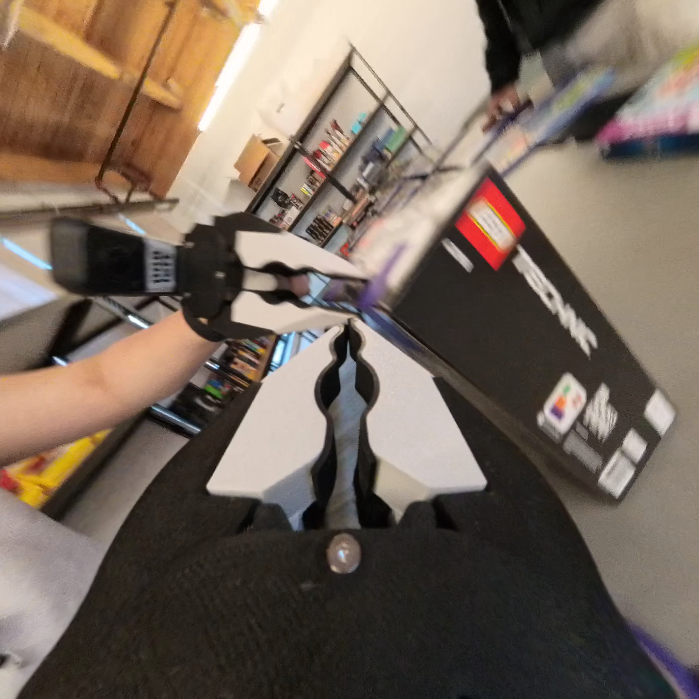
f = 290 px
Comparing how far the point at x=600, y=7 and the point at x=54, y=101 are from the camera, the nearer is the point at x=600, y=7.
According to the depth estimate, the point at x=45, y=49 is 2.43 meters from the camera.
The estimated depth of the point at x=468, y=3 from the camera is 3.76 meters.
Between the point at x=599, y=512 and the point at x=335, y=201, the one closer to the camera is the point at x=599, y=512.
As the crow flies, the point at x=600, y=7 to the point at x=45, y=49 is 3.96 meters.
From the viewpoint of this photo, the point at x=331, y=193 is 4.72 meters away.
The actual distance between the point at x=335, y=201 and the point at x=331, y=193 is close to 0.13 meters.
